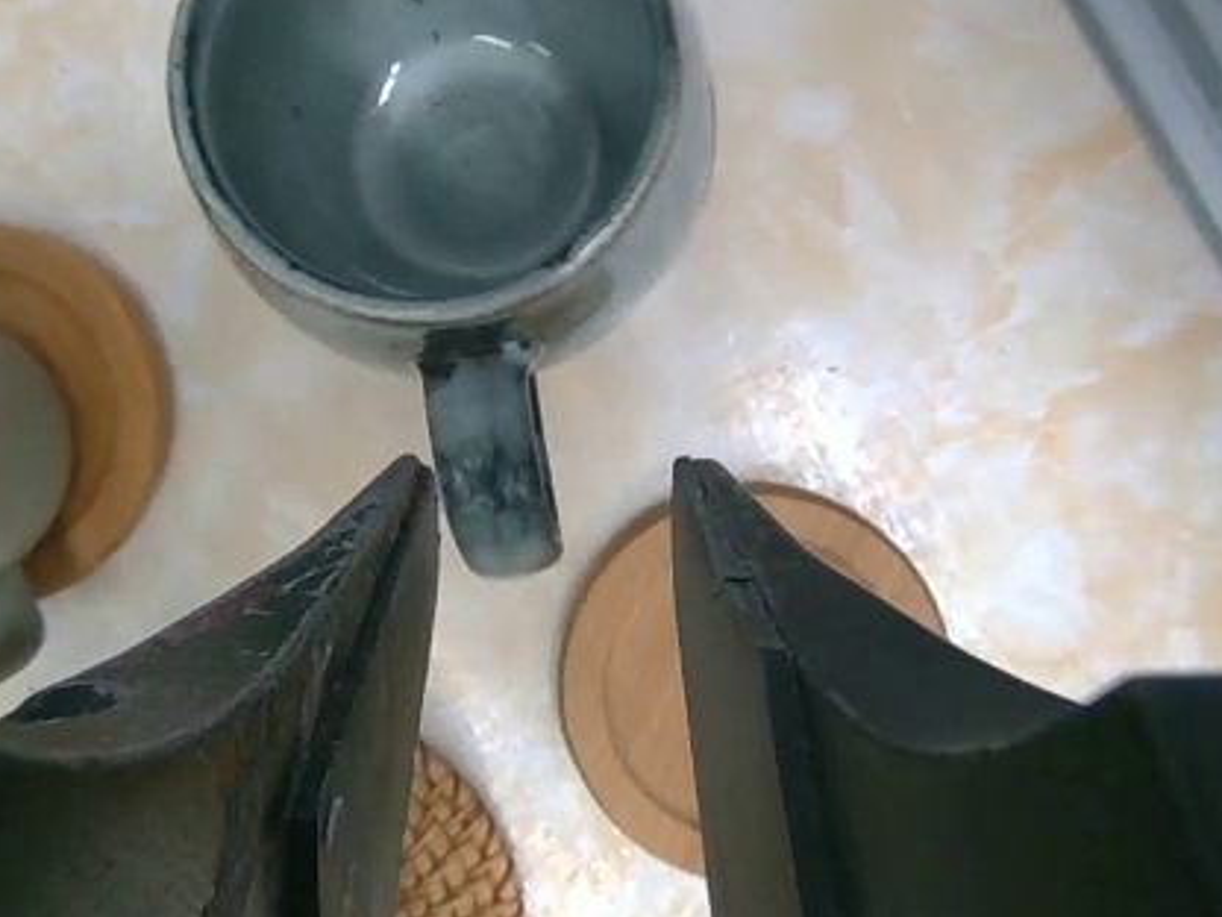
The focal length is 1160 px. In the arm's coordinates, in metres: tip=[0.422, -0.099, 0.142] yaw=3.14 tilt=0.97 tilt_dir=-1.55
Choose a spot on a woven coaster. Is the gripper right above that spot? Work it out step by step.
Woven coaster: pixel (459, 897)
Spot straight below the gripper: (587, 465)
Offset right in the picture: about -0.029 m
Offset up in the picture: about -0.097 m
Picture right, in the arm's axes = (cos(yaw), sin(yaw)) = (cos(3.14), sin(3.14)) = (-1.000, 0.002)
Picture up, in the arm's axes = (-sin(yaw), cos(yaw)) = (-0.002, -1.000)
Move = offset right * picture right + offset up * picture up = -0.029 * (-1.000, 0.002) + (-0.097) * (-0.002, -1.000) = (0.029, 0.097) m
New position = tip + move = (0.422, -0.099) + (0.029, 0.097) = (0.451, -0.002) m
Length of the move = sqrt(0.029^2 + 0.097^2) = 0.101 m
Lined up (within 0.02 m)? 0.101 >= 0.02, so no
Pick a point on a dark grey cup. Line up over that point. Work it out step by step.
Dark grey cup: pixel (442, 95)
Spot straight below the gripper: (587, 465)
Offset right in the picture: about -0.031 m
Offset up in the picture: about 0.082 m
Picture right, in the arm's axes = (cos(yaw), sin(yaw)) = (cos(3.14), sin(3.14)) = (-1.000, 0.002)
Picture up, in the arm's axes = (-sin(yaw), cos(yaw)) = (-0.002, -1.000)
Move = offset right * picture right + offset up * picture up = -0.031 * (-1.000, 0.002) + 0.082 * (-0.002, -1.000) = (0.031, -0.082) m
New position = tip + move = (0.422, -0.099) + (0.031, -0.082) = (0.453, -0.181) m
Length of the move = sqrt(0.031^2 + (-0.082)^2) = 0.088 m
Already lined up (within 0.02 m)? 0.088 >= 0.02, so no
